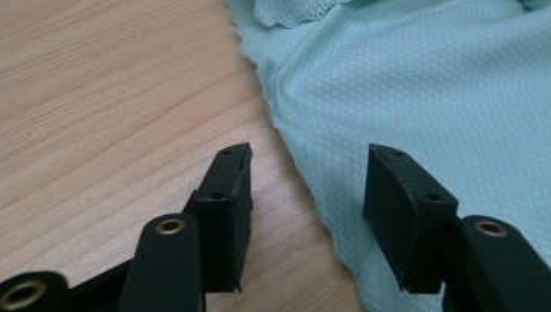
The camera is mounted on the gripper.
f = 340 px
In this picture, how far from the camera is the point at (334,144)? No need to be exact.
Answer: 10 cm
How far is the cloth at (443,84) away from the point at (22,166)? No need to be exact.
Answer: 15 cm
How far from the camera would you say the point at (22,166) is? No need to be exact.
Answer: 12 cm
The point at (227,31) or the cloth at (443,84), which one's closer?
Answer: The cloth at (443,84)
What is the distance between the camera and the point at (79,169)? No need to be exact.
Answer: 12 cm
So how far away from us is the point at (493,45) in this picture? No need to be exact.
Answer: 13 cm
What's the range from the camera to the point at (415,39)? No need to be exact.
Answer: 13 cm
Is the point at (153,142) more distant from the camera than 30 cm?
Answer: No
